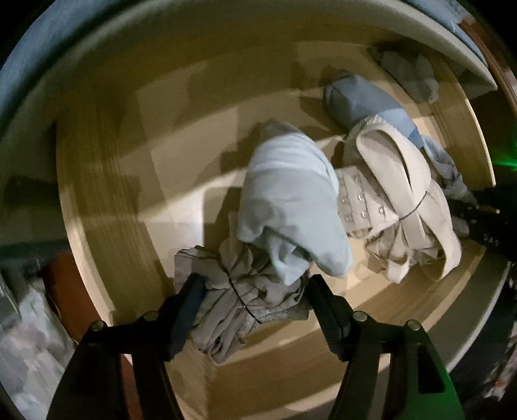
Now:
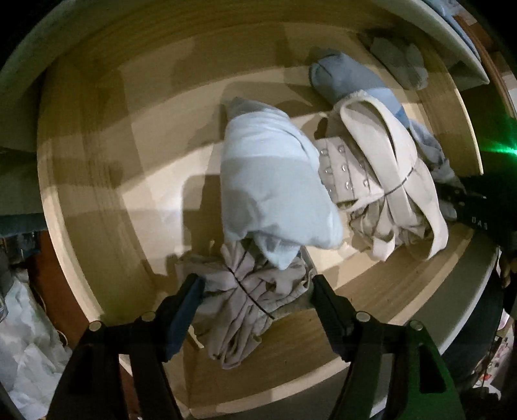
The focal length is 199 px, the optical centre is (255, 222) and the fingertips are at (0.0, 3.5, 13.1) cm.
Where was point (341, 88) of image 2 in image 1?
[356, 111]
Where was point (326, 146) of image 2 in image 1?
[342, 176]
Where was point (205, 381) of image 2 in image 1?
[223, 396]
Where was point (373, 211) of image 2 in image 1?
[388, 235]
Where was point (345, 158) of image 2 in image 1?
[361, 187]
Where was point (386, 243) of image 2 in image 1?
[401, 265]
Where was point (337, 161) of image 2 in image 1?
[353, 191]
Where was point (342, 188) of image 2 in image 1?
[359, 216]
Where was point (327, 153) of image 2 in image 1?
[344, 183]
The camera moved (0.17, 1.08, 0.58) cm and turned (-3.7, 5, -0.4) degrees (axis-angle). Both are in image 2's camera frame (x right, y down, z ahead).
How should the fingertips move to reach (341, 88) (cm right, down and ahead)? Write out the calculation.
Match in image 1: (356, 111)
Lens distortion: too large to triangulate
Estimated depth ≈ 12.0 cm
Right of the camera ≈ 6.8 cm
Down from the camera ≈ -10.6 cm
Offset = (right, down, depth) − fingertips = (6.8, -10.6, 12.0) − (0.0, 3.5, 13.1) = (6.8, -14.1, -1.1) cm
If I closed now, would that point be between the fingertips? no
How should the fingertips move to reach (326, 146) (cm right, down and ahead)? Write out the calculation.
Match in image 1: (342, 176)
Lens distortion: too large to triangulate
Estimated depth ≈ 12.0 cm
Right of the camera ≈ 4.7 cm
Down from the camera ≈ -5.1 cm
Offset = (right, down, depth) − fingertips = (4.7, -5.1, 12.0) − (0.0, 3.5, 13.1) = (4.7, -8.6, -1.1) cm
If I closed now, would that point be between the fingertips? no
